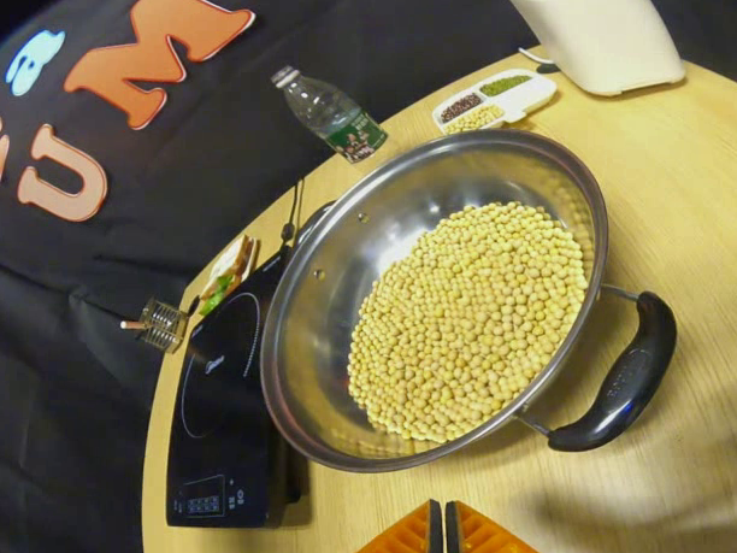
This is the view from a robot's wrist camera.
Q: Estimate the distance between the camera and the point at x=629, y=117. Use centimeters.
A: 27.2 cm.
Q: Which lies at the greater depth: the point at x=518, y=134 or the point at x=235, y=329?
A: The point at x=235, y=329.
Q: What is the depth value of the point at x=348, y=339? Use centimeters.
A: 32.6 cm.
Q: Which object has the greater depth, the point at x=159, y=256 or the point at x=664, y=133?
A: The point at x=159, y=256.
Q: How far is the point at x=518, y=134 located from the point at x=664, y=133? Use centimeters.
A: 13.3 cm.
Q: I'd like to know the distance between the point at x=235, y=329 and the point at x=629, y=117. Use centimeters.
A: 46.7 cm.
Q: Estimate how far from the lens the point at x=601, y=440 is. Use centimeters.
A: 12.0 cm.
